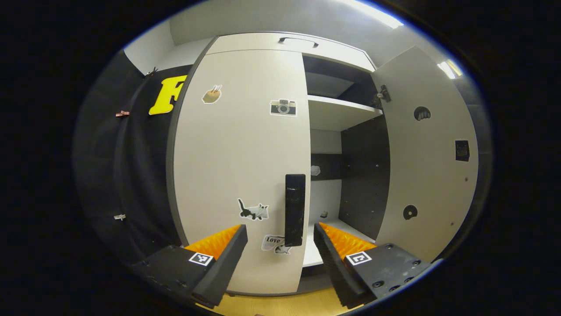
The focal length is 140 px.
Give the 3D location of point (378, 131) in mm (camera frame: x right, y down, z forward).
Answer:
(294, -93, 336)

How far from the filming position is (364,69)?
28.2cm

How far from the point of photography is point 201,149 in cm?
22.0

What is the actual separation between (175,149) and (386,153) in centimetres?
50.2

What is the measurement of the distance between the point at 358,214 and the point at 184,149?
0.573 metres

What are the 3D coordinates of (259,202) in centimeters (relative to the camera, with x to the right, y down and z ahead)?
(-3.4, 8.4, 22.7)

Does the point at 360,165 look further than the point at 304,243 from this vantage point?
Yes

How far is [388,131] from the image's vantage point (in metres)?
0.283

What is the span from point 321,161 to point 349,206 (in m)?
0.245

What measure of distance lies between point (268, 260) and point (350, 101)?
24.27 inches

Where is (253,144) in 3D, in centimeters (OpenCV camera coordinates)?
(-4.4, -2.8, 23.2)

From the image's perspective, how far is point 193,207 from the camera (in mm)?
212

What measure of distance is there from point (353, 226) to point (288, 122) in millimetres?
514

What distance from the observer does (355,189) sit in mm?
462

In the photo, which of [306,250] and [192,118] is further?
[306,250]

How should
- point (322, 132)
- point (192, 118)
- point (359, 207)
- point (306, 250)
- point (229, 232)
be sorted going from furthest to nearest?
point (322, 132) > point (359, 207) > point (306, 250) > point (192, 118) > point (229, 232)

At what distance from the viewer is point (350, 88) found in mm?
424

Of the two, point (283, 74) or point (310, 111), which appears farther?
point (310, 111)

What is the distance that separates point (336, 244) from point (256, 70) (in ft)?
1.143

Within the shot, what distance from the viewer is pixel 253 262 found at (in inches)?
8.63

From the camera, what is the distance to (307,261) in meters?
0.278

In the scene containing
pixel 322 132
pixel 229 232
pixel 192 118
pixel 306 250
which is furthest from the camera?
pixel 322 132

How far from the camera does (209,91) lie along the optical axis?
0.747 ft
